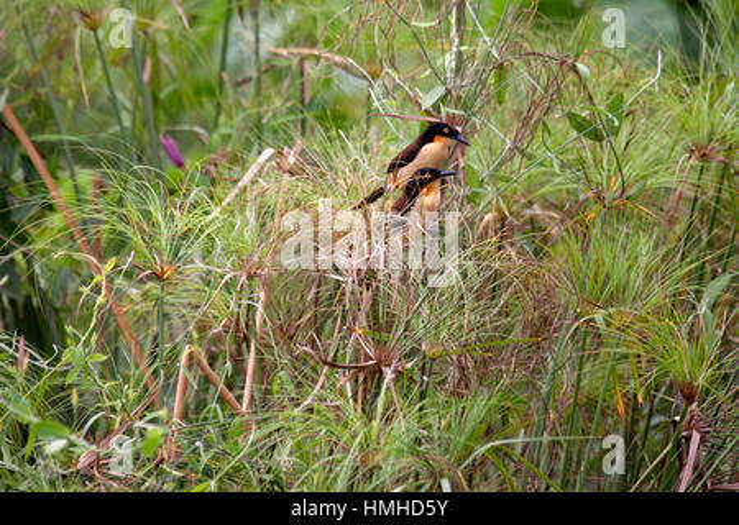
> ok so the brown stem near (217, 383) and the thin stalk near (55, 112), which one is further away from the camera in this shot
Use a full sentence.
Between the brown stem near (217, 383) and the thin stalk near (55, 112), the greater distance from the camera belongs to the thin stalk.
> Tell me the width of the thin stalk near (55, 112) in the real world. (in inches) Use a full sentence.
For the thin stalk near (55, 112), the width is 0.3 in.
